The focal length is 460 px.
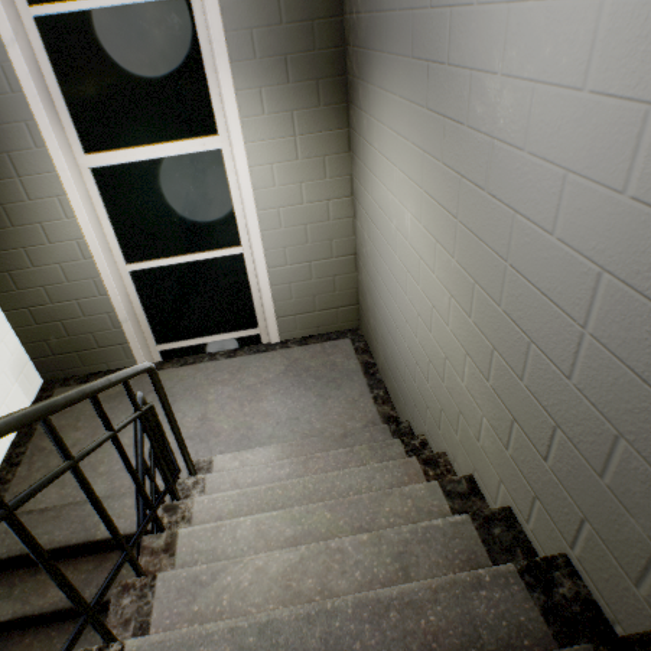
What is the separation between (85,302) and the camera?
3.85m

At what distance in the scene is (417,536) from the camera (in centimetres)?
167

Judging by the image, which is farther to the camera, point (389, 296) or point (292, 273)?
point (292, 273)

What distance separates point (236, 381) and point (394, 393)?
1377 millimetres

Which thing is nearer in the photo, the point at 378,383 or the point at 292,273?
the point at 378,383

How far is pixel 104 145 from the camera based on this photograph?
3449 mm

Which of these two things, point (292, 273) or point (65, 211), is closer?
point (65, 211)

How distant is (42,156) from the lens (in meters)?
3.25

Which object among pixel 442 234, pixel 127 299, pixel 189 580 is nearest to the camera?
pixel 189 580

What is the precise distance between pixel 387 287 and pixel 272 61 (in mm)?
1702

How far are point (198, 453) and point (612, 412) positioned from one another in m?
2.77

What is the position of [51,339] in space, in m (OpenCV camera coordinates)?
(-2.41, 0.14, 3.97)

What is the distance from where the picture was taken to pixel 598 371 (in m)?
1.14

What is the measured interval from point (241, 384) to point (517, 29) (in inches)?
124

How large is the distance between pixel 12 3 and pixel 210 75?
47.5 inches

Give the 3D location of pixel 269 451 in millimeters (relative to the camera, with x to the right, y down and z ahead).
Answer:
(-378, 839, 2994)

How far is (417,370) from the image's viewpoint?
2.71 m

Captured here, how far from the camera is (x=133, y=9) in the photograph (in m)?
3.09

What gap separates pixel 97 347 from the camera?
13.4ft

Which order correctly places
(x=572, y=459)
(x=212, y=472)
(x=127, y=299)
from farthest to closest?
1. (x=127, y=299)
2. (x=212, y=472)
3. (x=572, y=459)

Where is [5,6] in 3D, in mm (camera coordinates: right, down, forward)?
(-1916, -1888, 2827)

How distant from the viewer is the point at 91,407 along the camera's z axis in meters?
3.79

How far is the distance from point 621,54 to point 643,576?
1139 mm
